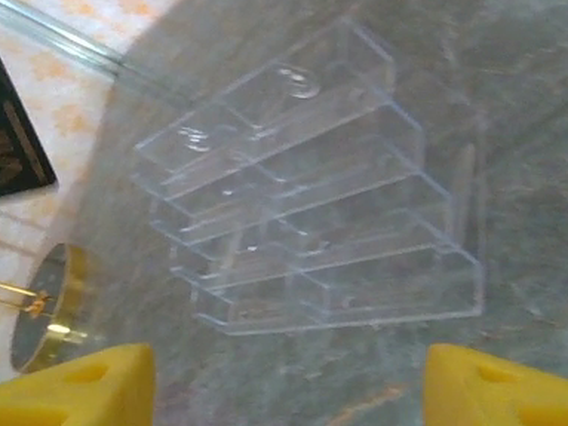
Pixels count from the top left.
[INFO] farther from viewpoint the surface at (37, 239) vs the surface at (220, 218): the surface at (37, 239)
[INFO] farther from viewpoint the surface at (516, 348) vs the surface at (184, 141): the surface at (184, 141)
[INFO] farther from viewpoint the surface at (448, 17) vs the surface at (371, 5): the surface at (371, 5)
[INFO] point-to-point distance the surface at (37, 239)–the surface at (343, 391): 661 mm
